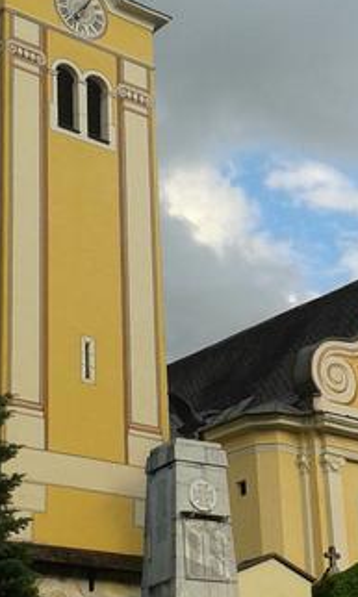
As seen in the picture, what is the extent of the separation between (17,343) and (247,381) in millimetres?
9778

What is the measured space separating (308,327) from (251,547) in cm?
853

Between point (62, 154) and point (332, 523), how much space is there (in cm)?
1058

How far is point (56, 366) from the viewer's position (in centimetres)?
3167

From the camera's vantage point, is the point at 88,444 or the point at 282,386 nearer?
the point at 88,444

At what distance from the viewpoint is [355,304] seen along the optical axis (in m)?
39.5

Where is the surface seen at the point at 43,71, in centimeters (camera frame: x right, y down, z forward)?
(-318, -533, 3501)

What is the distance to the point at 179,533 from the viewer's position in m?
23.5

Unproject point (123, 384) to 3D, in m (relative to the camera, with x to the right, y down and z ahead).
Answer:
(-1.22, 1.90, 32.59)

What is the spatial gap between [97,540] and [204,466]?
643 centimetres

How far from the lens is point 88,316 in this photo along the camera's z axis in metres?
32.8

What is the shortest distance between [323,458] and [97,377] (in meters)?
6.09

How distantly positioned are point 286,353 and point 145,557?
15.9m

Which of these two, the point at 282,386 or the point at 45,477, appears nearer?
the point at 45,477

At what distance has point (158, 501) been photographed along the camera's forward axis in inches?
958

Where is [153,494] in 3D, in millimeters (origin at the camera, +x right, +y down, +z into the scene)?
(-434, 3271, 24676)

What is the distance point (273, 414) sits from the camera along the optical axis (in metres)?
34.6

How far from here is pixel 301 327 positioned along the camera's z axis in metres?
40.7

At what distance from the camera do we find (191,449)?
80.2 feet

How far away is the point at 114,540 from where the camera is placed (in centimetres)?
3038
